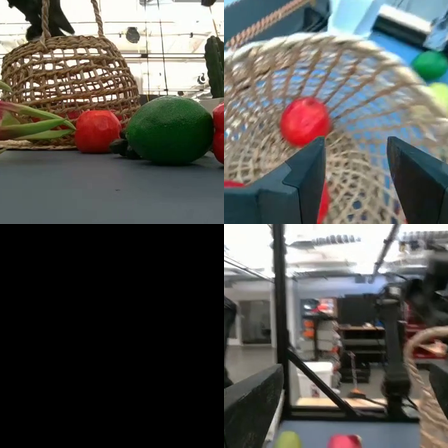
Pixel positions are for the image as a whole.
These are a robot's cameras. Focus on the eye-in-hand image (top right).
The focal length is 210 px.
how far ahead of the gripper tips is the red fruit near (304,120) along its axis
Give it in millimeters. Roughly 191 mm.
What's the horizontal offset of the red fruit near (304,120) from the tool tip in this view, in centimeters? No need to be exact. Around 6 cm left.
